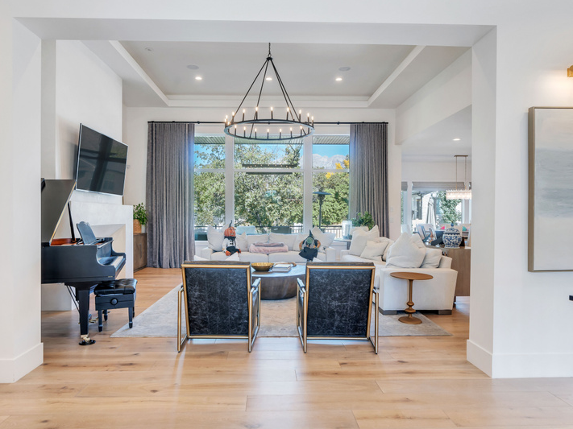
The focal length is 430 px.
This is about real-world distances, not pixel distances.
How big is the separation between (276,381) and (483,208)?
2041 millimetres

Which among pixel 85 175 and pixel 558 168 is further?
pixel 85 175

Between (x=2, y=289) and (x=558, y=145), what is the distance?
4.07 m

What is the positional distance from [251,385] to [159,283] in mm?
4447

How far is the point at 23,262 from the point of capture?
10.1 feet

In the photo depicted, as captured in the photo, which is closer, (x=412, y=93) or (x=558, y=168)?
(x=558, y=168)

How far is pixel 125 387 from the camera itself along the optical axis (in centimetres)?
286

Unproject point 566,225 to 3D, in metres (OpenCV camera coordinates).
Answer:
(2.02, 0.09, 3.15)

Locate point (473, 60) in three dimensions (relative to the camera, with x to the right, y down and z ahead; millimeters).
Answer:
(1513, -1242, 3587)

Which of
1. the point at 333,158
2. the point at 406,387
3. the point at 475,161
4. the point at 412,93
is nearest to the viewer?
the point at 406,387

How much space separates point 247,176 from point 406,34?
6.18 metres

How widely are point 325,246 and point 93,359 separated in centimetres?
518

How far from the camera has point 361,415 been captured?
247cm

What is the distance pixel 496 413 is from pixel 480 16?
2.70 m

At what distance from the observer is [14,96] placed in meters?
3.01

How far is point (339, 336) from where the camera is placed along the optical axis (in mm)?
3684

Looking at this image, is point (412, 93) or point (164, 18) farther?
point (412, 93)

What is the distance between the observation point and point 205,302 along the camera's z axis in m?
3.58

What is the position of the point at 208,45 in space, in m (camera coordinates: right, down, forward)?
(-1.06, -2.27, 5.88)

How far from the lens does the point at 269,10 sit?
3.13 m

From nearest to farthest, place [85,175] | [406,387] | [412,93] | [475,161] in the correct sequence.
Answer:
[406,387] < [475,161] < [85,175] < [412,93]

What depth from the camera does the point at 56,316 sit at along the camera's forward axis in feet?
15.7

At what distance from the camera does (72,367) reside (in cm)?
323
